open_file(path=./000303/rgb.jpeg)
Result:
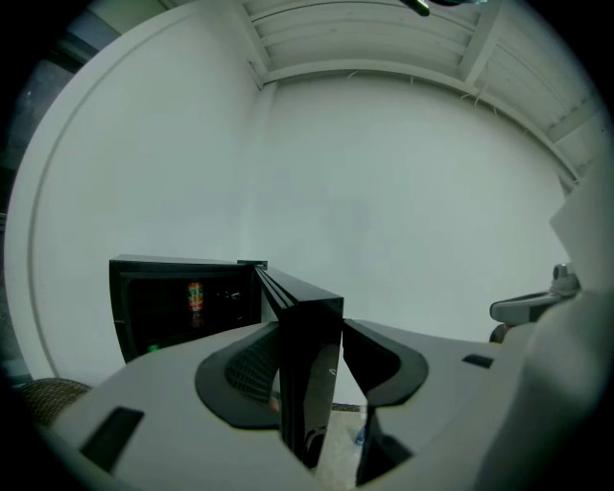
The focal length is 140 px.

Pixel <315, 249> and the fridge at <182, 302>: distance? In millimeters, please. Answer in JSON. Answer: {"result_mm": 630}
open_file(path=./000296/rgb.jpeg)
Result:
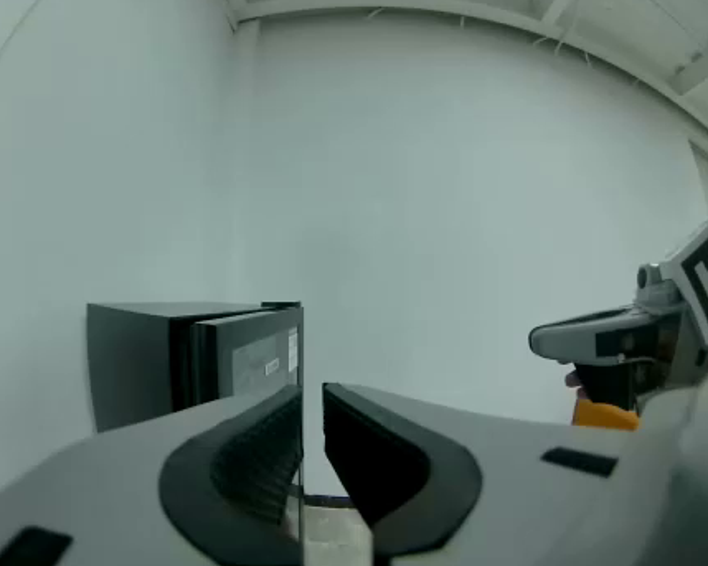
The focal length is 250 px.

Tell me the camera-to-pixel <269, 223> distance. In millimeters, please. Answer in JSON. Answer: {"result_mm": 1015}
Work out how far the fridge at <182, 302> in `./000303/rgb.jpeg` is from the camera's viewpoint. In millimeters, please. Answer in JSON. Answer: {"result_mm": 362}
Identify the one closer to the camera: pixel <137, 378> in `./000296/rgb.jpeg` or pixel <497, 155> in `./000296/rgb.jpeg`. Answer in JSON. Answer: {"result": "pixel <137, 378> in `./000296/rgb.jpeg`"}
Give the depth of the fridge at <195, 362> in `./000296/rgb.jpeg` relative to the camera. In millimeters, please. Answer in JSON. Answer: {"result_mm": 298}
